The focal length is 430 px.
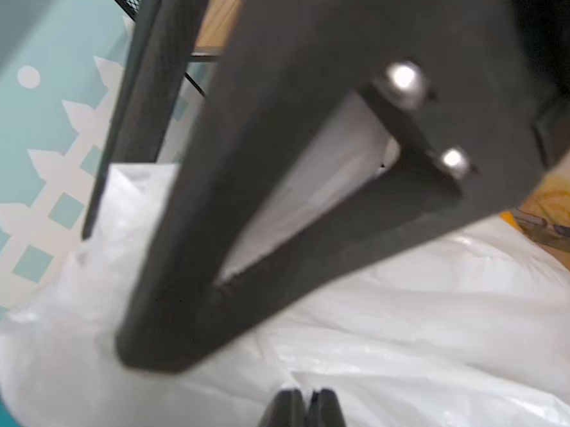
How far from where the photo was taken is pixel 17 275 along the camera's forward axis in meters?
0.468

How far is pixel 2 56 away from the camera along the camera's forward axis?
0.421 meters

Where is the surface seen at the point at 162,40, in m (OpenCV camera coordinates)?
(-0.022, -0.030, 0.077)

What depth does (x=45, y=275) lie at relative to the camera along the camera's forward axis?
0.489 meters

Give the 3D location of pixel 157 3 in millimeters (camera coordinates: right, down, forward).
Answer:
(-23, -36, 76)

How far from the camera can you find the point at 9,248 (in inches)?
18.02

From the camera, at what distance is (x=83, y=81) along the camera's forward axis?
0.484m

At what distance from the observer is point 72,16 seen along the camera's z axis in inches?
18.18

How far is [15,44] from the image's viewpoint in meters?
0.427

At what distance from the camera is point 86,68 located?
48.4cm

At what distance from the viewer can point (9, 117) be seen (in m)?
0.434

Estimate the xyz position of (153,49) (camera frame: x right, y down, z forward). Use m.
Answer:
(-0.024, -0.028, 0.077)
